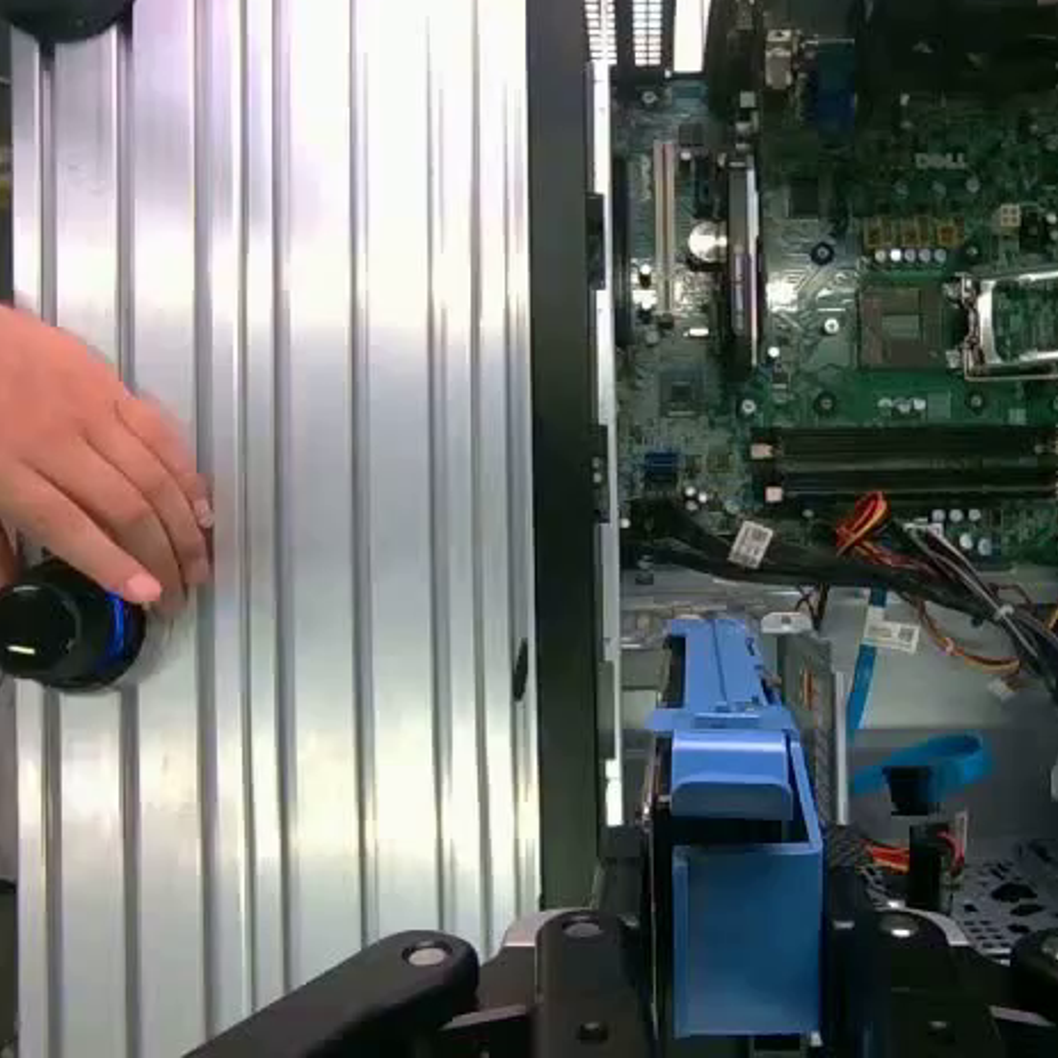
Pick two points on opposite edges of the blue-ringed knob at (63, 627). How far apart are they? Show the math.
Actual size ≈ 4.8 cm
Edge pixels: (35, 679), (89, 582)
Apparent size = sqrt((89 - 35)^2 + (679 - 582)^2) = 111 px
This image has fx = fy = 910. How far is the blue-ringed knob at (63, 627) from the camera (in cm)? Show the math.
Depth = focal length * actual size / apparent size = 910 * 4.8 / 111 = 39.4 cm
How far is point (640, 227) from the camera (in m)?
0.44
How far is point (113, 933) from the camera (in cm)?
45.6
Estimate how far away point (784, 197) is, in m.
0.45
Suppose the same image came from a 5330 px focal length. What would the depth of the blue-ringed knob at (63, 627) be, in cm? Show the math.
Depth = focal length * actual size / apparent size = 5330 * 4.8 / 111 = 230.5 cm
